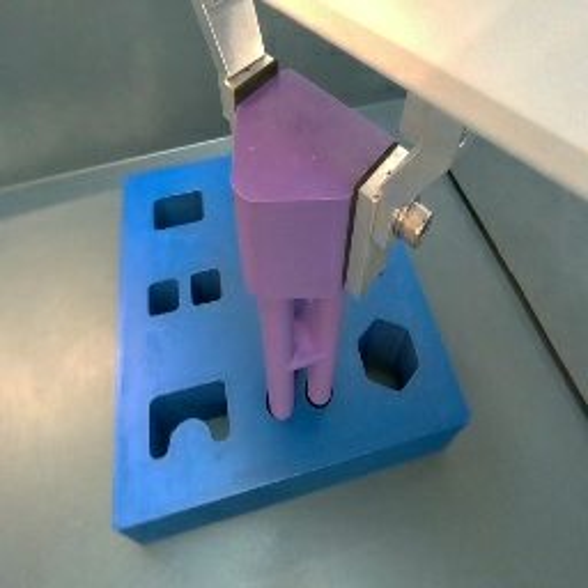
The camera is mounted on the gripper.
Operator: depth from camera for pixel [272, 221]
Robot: ~4.5 in
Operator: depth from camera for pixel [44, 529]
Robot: ~9.8 in
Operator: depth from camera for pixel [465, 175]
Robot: ~15.1 in
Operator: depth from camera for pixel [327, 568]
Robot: ~9.4 in
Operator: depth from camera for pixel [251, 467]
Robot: ~8.6 in
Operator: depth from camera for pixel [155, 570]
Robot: ~9.4 in
